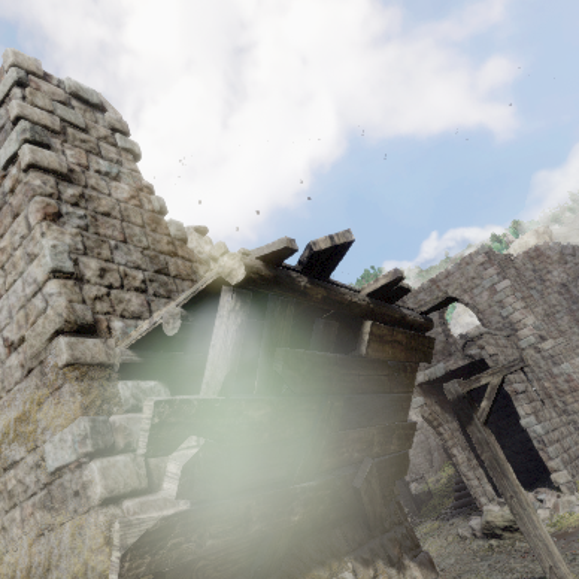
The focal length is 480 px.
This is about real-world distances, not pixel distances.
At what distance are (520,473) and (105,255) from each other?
24202mm

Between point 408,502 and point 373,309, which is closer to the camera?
point 373,309

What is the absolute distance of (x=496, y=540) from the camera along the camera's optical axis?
55.6ft

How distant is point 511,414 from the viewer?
24.7 metres

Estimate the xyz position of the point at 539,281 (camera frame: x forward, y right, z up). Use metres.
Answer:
(25.04, 11.81, 0.38)

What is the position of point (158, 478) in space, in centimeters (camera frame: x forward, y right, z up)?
(474, -136, -194)

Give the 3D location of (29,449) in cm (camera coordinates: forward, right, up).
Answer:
(473, -278, -171)

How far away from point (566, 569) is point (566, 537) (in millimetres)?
7628

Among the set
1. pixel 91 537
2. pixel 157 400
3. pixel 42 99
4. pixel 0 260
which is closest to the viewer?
pixel 157 400

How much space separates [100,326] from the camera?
205 inches

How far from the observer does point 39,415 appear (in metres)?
4.72

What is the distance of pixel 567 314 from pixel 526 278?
2.43m

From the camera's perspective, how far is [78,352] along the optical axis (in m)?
4.71

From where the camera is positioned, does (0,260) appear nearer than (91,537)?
No

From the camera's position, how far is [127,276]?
603 cm

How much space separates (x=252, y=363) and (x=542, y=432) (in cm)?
1642

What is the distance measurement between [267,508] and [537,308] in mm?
23099

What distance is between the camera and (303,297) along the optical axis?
516 cm

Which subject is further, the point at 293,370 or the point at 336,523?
the point at 336,523

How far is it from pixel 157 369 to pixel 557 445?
19.3 meters

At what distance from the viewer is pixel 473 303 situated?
2627 centimetres

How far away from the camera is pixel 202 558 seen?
4.35 m

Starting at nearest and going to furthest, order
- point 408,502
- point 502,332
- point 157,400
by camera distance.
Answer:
point 157,400 < point 502,332 < point 408,502
